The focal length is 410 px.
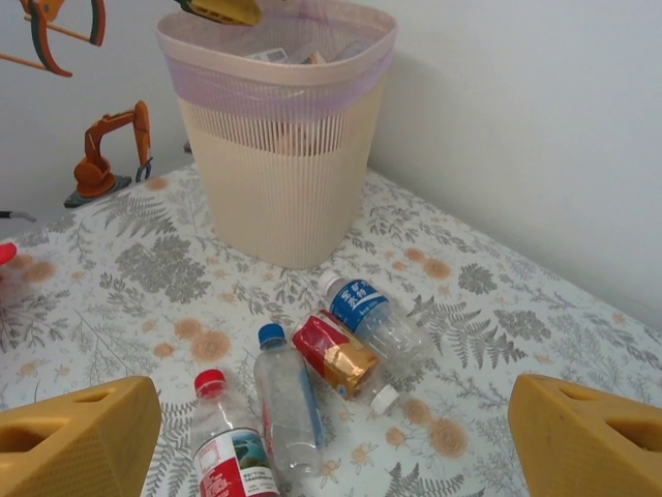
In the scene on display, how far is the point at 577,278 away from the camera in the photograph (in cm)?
65.6

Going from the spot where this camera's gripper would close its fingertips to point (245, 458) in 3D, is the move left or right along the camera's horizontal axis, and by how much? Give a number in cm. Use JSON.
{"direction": "left", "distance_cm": 7.5}

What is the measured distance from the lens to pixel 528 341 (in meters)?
0.531

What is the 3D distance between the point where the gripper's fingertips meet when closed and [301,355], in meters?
0.365

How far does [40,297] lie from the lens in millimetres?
535

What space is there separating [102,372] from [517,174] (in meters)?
0.647

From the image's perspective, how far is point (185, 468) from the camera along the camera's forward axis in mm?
398

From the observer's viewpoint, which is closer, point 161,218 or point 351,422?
point 351,422

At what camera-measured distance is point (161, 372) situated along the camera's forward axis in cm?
47.0

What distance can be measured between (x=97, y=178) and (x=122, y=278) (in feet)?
0.923

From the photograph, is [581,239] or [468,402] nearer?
[468,402]

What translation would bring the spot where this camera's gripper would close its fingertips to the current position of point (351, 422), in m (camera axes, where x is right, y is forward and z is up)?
(0.020, 0.348, -0.156)

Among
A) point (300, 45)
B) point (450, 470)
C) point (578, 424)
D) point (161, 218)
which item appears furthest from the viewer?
point (161, 218)

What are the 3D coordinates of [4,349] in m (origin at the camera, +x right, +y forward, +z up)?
(-0.389, 0.479, -0.121)

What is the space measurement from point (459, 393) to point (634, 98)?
42.0cm

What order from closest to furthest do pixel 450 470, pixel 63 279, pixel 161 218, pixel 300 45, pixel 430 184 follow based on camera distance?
pixel 450 470 < pixel 63 279 < pixel 300 45 < pixel 161 218 < pixel 430 184

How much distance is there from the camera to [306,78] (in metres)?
0.386

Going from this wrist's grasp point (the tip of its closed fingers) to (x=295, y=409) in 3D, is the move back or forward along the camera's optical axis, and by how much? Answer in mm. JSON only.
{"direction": "forward", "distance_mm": 300}

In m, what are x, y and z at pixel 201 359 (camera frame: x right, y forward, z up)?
(-0.156, 0.485, -0.134)

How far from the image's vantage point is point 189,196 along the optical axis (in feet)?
2.332

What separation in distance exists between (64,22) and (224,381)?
56.7 cm

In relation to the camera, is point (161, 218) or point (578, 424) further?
point (161, 218)

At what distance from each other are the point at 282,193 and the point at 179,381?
24.9cm

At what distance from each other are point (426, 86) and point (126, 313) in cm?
58.5

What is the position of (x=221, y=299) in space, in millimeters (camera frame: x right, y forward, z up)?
(-149, 551, -70)

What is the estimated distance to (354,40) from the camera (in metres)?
0.570

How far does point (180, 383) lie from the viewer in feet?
1.512
